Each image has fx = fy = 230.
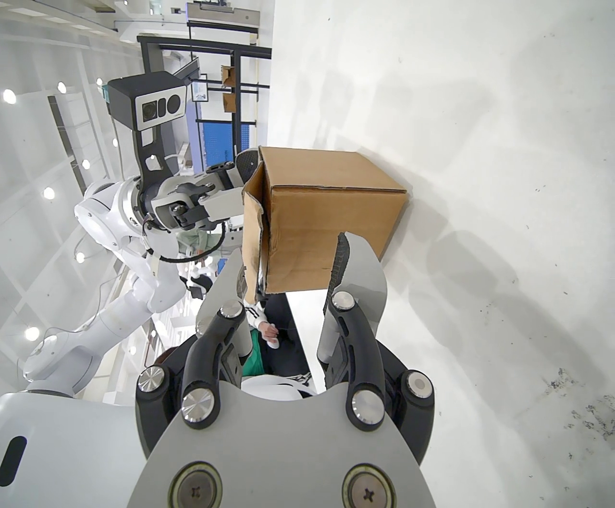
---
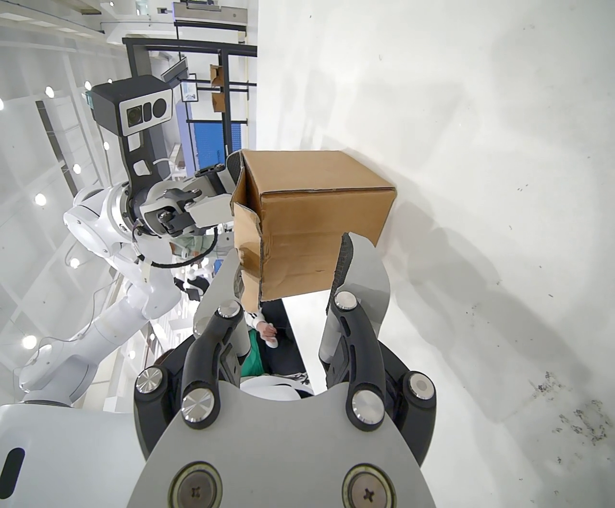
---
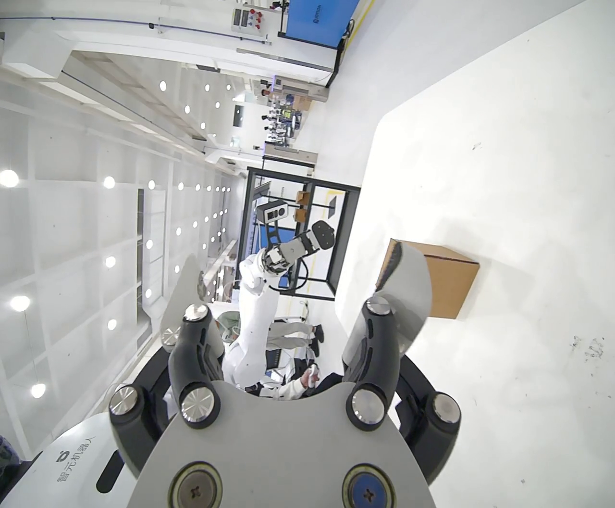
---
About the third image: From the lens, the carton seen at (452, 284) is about 28.5 cm away.
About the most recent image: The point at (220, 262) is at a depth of 578.8 cm.
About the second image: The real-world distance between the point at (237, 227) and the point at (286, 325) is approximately 122.2 cm.
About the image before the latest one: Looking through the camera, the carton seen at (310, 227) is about 13.0 cm away.
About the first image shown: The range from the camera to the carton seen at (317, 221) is 13.3 cm.
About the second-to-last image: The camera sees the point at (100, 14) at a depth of 388.3 cm.
